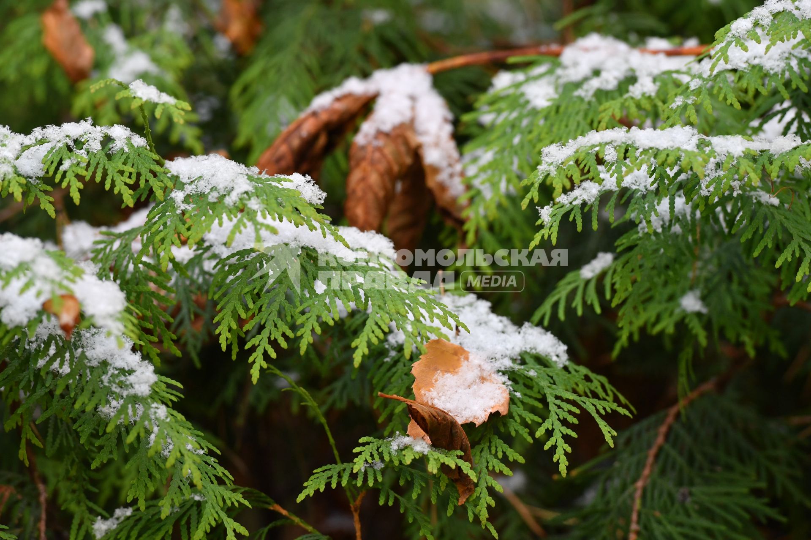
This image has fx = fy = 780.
Q1. Give your best guess for how wide the brown fallen leaf at pixel <374, 163> is. I need it in centimeters. A rough figure will do. Use a full sentence.
A1. The width of the brown fallen leaf at pixel <374, 163> is 7 centimetres.

Q2. I'm curious how long the brown stem at pixel <539, 52> is. I need it in centimeters. A rough figure will do. Use a full sentence.
A2. Judging from the image, the brown stem at pixel <539, 52> is about 11 centimetres long.

Q3. The dry brown leaf at pixel <311, 137> less wide than 3 centimetres?
A3. yes

Q4. How far is the brown stem at pixel <539, 52> away from the dry brown leaf at pixel <311, 137> in centimeters? A rough figure will do. Use a full sentence.
A4. A straight line from the brown stem at pixel <539, 52> to the dry brown leaf at pixel <311, 137> would be 10 centimetres long.

